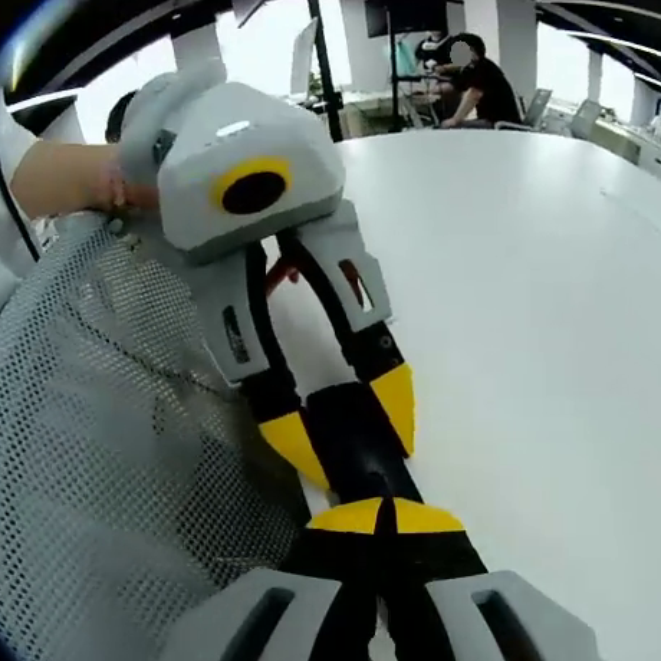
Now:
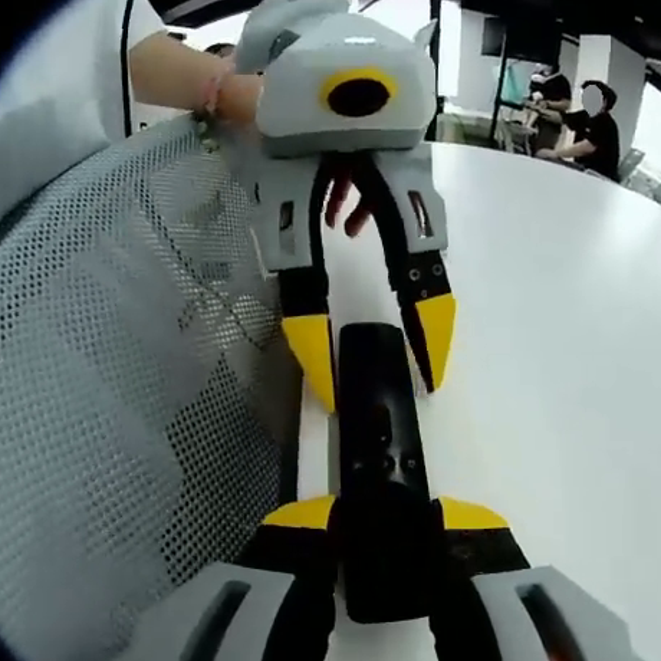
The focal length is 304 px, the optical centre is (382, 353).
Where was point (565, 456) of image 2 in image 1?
[550, 445]
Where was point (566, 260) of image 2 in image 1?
[503, 235]
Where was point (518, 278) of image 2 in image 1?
[459, 272]
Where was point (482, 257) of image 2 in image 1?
[418, 261]
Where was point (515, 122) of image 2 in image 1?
[416, 94]
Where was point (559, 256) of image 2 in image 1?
[494, 232]
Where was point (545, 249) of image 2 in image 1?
[478, 229]
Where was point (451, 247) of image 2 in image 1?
[385, 259]
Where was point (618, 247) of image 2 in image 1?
[550, 201]
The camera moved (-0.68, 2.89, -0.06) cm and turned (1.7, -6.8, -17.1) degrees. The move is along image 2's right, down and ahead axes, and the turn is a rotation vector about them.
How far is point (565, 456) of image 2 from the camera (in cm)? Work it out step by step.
Match in image 1: (550, 445)
Lens distortion: too large to triangulate
Depth ≈ 13.4 cm
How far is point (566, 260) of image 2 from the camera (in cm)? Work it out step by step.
Match in image 1: (503, 235)
Lens distortion: too large to triangulate
Depth ≈ 25.8 cm
